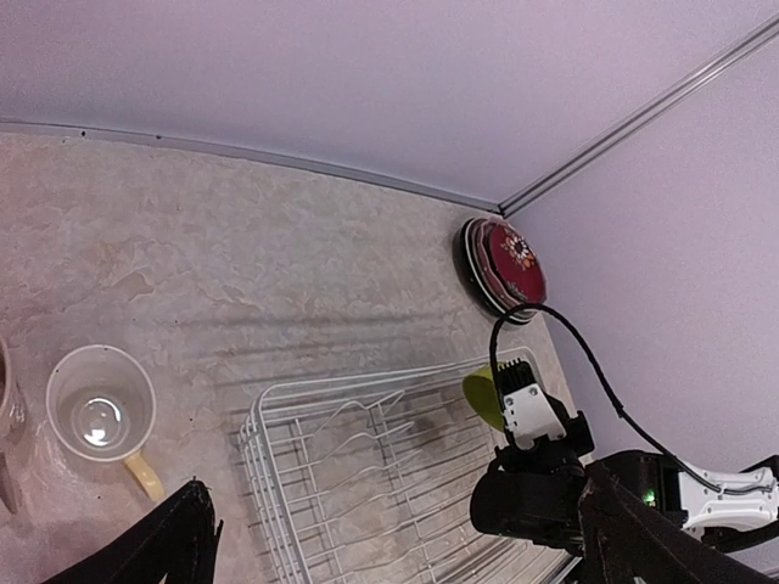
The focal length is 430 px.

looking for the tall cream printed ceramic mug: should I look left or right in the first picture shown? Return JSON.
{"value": "left"}
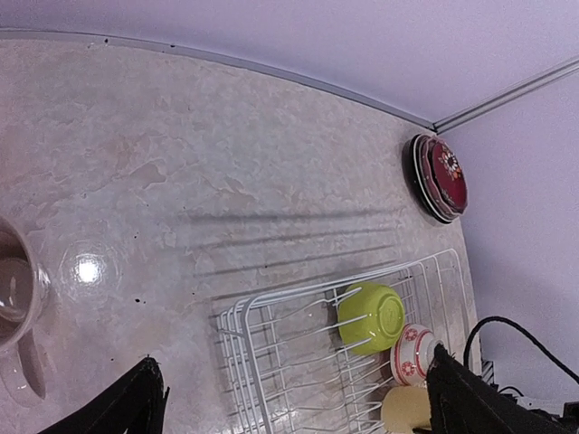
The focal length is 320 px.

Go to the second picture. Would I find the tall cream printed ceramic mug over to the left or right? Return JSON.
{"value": "left"}
